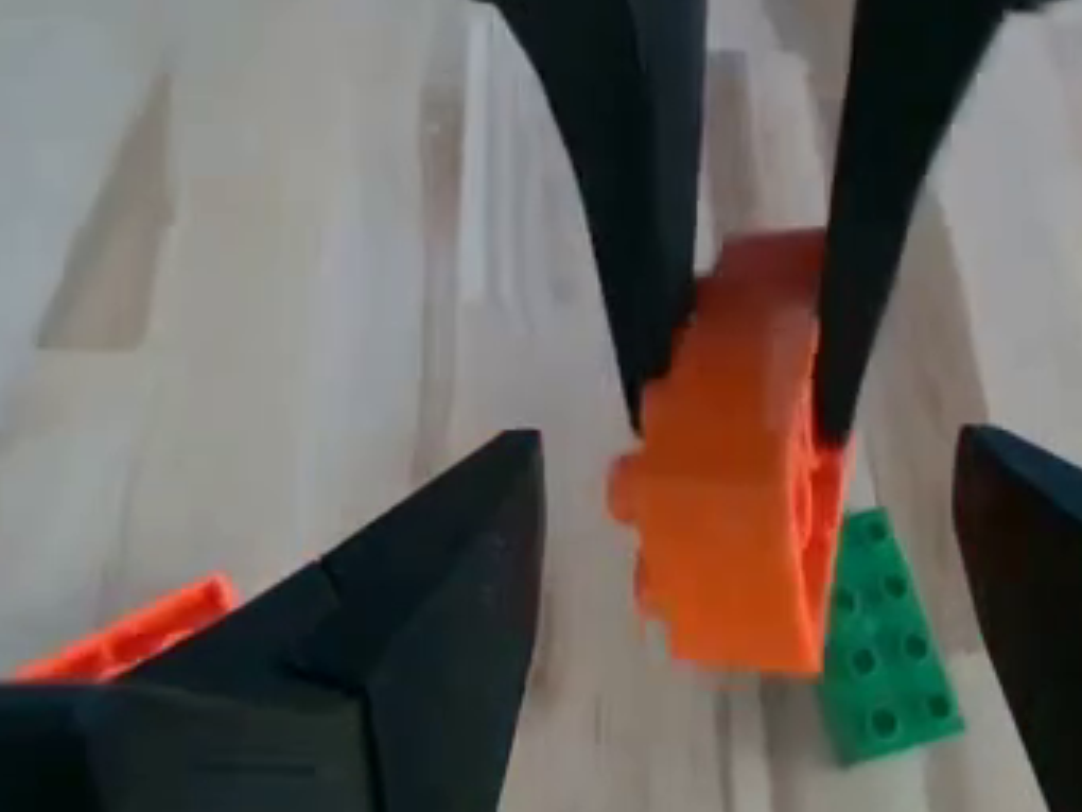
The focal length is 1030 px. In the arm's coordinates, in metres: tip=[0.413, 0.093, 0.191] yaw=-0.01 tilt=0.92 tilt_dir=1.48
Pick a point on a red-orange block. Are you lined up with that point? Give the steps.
Red-orange block: pixel (727, 491)
Going straight down, the gripper lands at: (626, 749)
Offset right in the picture ≈ 0.001 m
Offset up in the picture ≈ 0.009 m
Picture right, in the arm's axes = (cos(yaw), sin(yaw)) = (cos(-0.01), sin(-0.01)) = (1.000, -0.010)
Picture up, in the arm's axes = (-sin(yaw), cos(yaw)) = (0.010, 1.000)
Move = offset right · picture right + offset up · picture up = 0.001 · (1.000, -0.010) + 0.009 · (0.010, 1.000) = (0.001, 0.009) m
Target = tip + move = (0.413, 0.093) + (0.001, 0.009) = (0.414, 0.102) m
Distance to move = √(0.001² + 0.009²) = 0.009 m
Lined up (within 0.02 m)? 0.009 < 0.02, so yes
